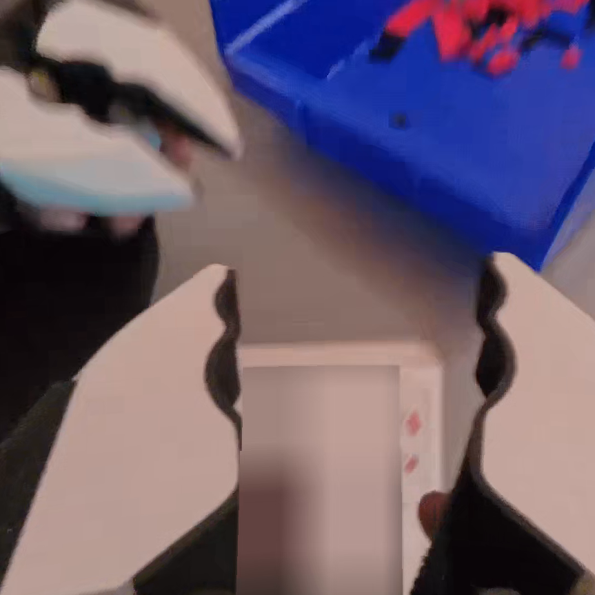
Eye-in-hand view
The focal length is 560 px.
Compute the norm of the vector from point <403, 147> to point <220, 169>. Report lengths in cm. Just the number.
12.9

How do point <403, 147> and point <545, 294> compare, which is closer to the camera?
point <545, 294>

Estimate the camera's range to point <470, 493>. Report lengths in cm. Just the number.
7.2

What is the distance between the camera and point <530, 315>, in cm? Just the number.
10.0

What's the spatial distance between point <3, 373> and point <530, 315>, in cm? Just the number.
24.5

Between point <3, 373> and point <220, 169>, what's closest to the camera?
point <3, 373>

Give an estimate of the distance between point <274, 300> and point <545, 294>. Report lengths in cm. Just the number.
18.7

